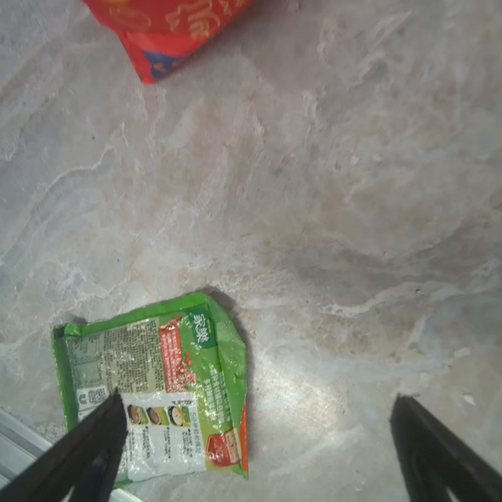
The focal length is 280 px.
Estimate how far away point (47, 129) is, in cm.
23.6
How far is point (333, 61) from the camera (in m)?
0.20
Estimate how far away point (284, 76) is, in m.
0.21
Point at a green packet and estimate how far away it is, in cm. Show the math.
Pixel: (165, 354)
Endpoints: (61, 395), (246, 383)
Span in pixels = √((246 − 61)² + (395 − 383)²) = 185 px
Real span ≈ 14.5 cm
Distance = focal length × real span / span in pixels = 280 × 14.5 / 185 = 21.9 cm
